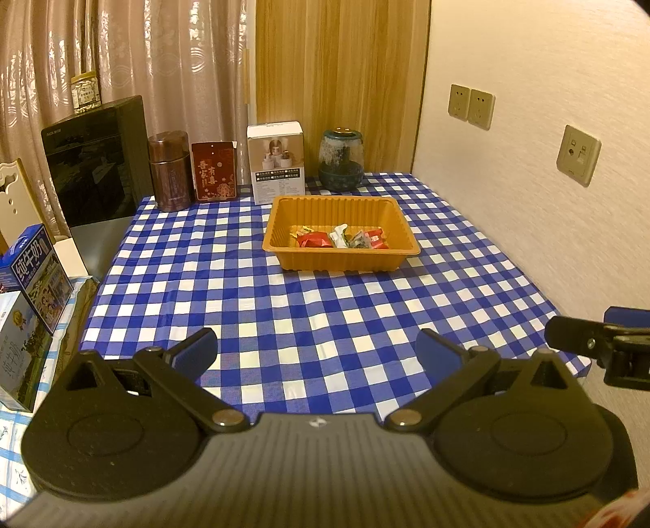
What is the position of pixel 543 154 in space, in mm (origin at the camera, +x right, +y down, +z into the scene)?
(454, -206, 459)

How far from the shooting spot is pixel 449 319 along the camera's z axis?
463 mm

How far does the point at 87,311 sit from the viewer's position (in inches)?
34.02

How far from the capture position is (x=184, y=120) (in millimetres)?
1460

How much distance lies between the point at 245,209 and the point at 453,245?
51.0 cm

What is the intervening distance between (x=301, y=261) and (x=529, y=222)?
1.609 feet

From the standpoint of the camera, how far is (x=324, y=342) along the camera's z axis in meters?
0.430

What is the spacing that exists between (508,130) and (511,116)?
3.5 cm

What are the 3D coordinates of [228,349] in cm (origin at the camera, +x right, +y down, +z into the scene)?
(-12.9, 13.5, 41.2)

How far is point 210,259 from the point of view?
1.895 ft

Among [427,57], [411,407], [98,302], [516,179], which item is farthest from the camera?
[427,57]

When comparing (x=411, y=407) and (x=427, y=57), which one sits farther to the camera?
(x=427, y=57)

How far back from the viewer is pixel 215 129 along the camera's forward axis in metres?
1.498

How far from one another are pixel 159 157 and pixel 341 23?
1.956ft

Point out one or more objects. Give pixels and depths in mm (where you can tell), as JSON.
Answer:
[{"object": "green glass jar", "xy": [340, 161]}, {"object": "orange plastic tray", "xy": [284, 260], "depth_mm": 537}, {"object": "black cabinet", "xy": [96, 163], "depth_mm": 744}, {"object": "white carton", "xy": [276, 163], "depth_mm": 712}, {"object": "red box", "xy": [214, 172], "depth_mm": 719}, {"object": "brown canister", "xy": [170, 171], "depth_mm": 667}]

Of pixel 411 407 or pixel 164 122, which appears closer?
pixel 411 407

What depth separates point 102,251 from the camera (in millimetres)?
915

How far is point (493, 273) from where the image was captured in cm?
56.2
